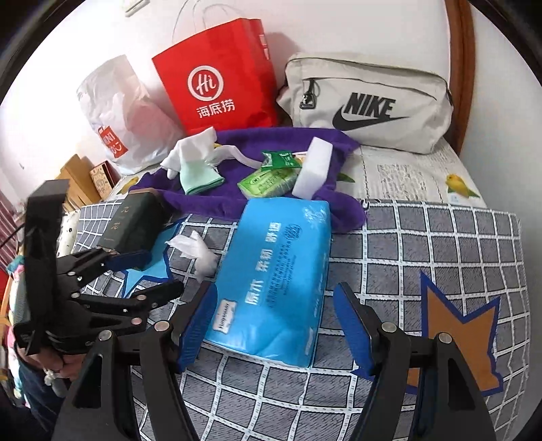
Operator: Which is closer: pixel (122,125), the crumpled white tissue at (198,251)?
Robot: The crumpled white tissue at (198,251).
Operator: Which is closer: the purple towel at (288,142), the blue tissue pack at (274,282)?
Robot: The blue tissue pack.
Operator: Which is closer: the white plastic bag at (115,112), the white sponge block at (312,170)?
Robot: The white sponge block.
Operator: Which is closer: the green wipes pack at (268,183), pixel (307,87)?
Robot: The green wipes pack at (268,183).
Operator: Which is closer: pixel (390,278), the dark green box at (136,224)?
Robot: Pixel (390,278).
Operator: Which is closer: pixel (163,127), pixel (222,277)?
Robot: Pixel (222,277).
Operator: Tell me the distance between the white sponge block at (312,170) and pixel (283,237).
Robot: About 106 millimeters.
